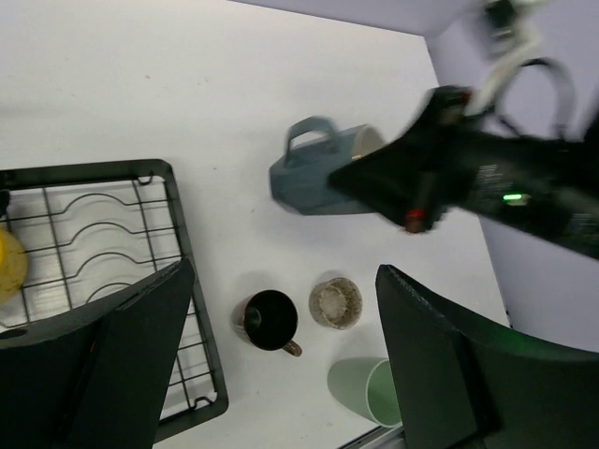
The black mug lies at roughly 0.467m from the camera.
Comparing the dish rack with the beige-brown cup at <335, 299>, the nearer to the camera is the dish rack.
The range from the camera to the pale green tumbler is 0.441m.
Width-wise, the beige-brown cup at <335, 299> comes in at 0.077m.
